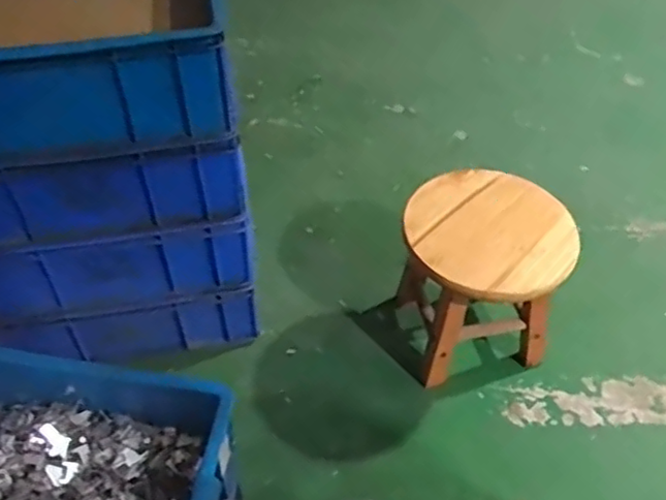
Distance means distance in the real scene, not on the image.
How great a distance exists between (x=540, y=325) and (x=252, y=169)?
72.0 centimetres

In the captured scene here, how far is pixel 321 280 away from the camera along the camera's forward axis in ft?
4.261

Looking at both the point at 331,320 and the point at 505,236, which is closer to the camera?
the point at 505,236

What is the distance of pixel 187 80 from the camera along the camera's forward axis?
72.0cm

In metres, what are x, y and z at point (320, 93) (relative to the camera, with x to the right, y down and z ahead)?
(-0.028, -0.357, 1.558)

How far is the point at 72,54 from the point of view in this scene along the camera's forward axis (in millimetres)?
723

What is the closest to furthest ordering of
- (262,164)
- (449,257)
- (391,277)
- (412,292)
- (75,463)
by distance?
(75,463) → (449,257) → (412,292) → (391,277) → (262,164)

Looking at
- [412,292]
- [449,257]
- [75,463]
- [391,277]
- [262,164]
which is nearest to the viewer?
[75,463]

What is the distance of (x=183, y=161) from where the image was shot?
823mm

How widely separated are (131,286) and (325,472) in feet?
1.277

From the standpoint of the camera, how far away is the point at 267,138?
60.07 inches

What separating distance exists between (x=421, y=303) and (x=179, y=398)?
510 millimetres

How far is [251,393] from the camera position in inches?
41.90

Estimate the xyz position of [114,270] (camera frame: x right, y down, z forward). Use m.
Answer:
(-0.301, 0.028, 0.939)

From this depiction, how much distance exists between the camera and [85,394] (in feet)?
2.569

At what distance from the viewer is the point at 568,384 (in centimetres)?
107.4

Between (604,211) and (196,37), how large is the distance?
3.131 feet

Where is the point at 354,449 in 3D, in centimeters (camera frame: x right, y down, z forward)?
(3.3, 30.1, 102.9)

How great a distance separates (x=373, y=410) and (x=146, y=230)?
447 mm

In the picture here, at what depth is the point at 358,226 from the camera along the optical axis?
129.3cm

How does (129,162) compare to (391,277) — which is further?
(391,277)

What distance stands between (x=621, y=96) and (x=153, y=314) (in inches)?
44.49

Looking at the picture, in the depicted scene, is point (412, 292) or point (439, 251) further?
point (412, 292)
